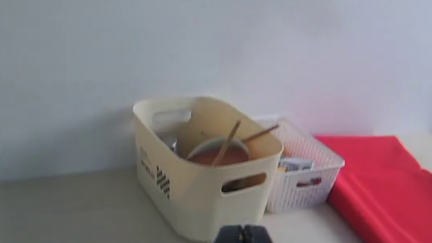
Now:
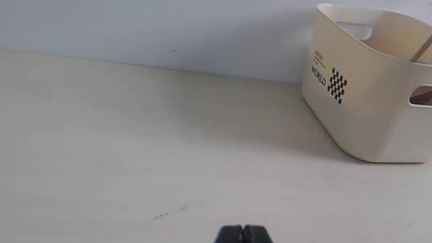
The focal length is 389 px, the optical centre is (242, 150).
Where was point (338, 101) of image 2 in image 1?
[167, 196]
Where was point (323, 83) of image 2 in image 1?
[153, 177]
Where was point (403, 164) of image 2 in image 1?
hidden
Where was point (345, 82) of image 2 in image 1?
[168, 180]
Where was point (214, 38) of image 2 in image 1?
[35, 148]
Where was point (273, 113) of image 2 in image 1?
[112, 211]
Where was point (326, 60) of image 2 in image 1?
[151, 158]
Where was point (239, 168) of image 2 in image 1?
out of view
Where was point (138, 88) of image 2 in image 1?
out of view
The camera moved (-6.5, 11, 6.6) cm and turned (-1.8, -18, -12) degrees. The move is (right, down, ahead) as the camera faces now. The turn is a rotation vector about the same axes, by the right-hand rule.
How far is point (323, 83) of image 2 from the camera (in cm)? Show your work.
In image 1: (153, 177)
Lens distortion: small
Corrected for the turn = (153, 177) rotated by (1.8, 18, 12) degrees = (274, 158)
Parallax in y = 158 - 83 = 75 px
Pixels from centre = 158 - 150 = 8 px
Depth = (focal length * move down - pixels from centre * move ahead) / parallax = (389 * 11 - 8 * 6.6) / 75 = (4279 - 52.8) / 75 = 4226.2 / 75 = 56.3 cm
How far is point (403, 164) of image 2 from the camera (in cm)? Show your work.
In image 1: hidden, so can't triangulate
Depth by eye: about 52.9 cm
